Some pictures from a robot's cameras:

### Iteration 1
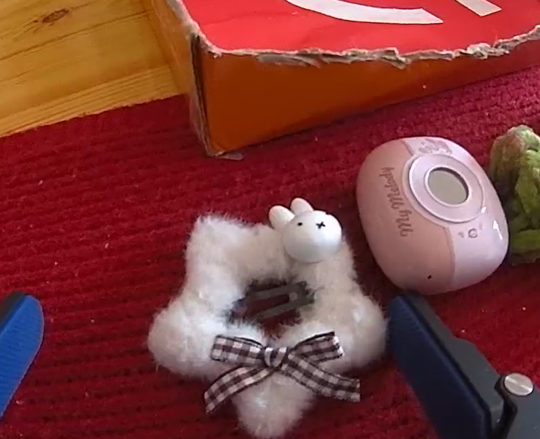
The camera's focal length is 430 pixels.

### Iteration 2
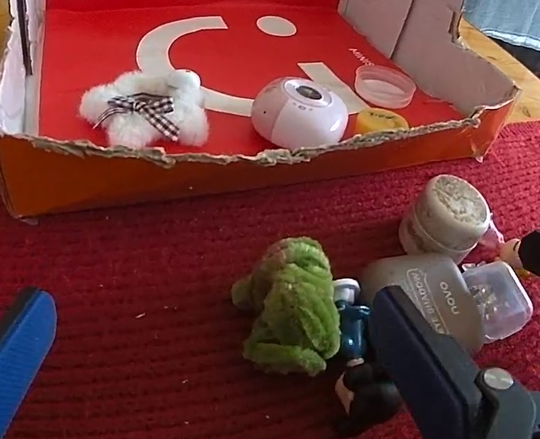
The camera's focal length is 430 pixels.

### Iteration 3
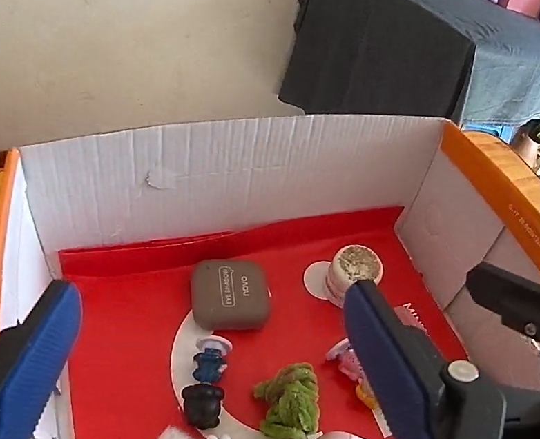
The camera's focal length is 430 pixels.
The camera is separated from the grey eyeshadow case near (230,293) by 256 millimetres.
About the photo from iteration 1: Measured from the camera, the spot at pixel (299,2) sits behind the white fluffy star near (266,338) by 103 millimetres.
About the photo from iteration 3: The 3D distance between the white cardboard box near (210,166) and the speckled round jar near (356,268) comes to 114 millimetres.
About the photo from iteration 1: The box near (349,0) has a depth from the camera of 212 millimetres.
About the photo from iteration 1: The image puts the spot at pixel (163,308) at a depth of 119 millimetres.
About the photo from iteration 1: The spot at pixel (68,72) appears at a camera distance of 185 millimetres.
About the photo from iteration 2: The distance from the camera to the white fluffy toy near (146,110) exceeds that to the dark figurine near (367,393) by 54 millimetres.
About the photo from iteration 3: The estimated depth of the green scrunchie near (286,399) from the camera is 204 millimetres.
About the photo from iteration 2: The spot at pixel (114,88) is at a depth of 185 millimetres.
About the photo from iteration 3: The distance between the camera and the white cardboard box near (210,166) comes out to 241 millimetres.
